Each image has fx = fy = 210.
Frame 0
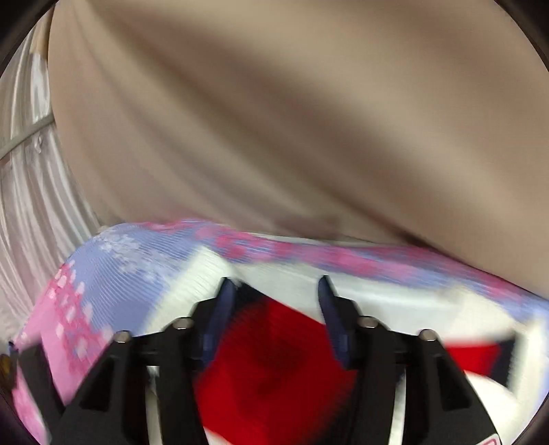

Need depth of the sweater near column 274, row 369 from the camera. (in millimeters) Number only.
143
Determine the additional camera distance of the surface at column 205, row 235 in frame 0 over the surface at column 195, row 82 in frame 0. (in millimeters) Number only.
160
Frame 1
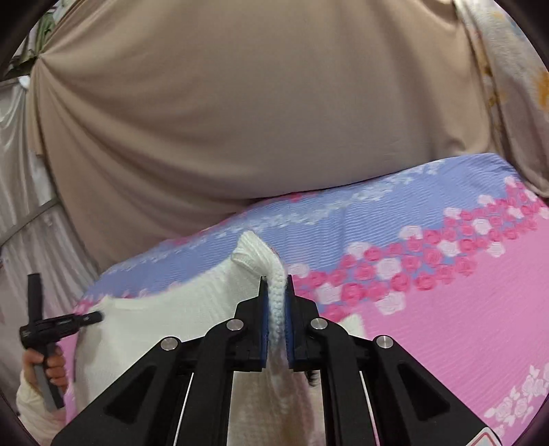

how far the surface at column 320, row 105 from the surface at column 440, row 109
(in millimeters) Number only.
275
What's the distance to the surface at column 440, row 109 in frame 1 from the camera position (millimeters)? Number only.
300
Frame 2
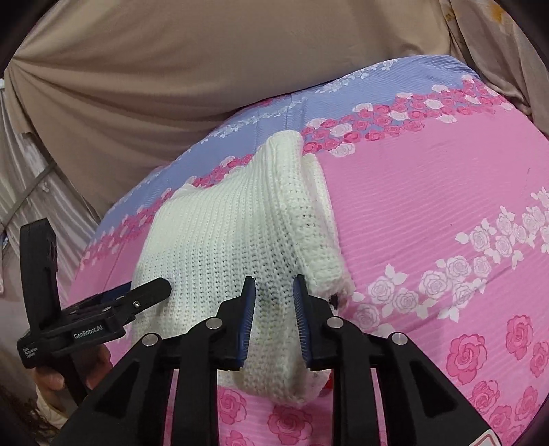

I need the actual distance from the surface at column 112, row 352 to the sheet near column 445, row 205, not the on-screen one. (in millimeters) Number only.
513
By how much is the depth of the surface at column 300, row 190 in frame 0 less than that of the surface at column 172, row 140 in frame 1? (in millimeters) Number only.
205
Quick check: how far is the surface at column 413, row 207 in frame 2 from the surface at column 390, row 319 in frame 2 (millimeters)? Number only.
108
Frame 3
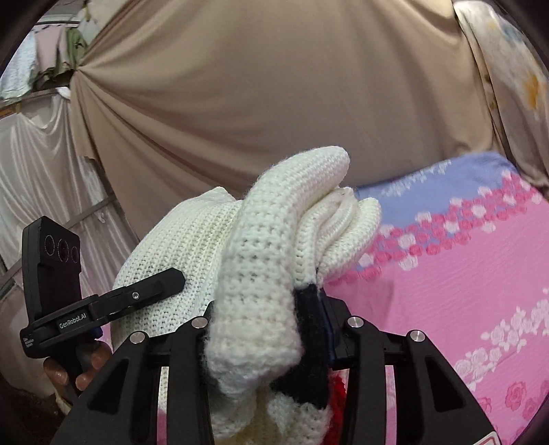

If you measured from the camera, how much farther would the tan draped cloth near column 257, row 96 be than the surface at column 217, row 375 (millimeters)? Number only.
413
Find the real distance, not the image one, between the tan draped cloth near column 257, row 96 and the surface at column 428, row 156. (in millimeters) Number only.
494
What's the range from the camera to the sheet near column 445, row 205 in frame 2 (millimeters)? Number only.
154
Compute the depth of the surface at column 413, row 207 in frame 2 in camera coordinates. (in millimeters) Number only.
172
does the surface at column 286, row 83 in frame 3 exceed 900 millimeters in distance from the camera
no
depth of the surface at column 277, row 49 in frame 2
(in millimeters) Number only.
367
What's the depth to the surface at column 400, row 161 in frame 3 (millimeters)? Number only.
497
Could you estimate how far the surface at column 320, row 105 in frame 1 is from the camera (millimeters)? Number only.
368
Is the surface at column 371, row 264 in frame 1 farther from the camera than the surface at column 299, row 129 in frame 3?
no
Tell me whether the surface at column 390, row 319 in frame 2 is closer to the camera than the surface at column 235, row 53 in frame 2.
yes
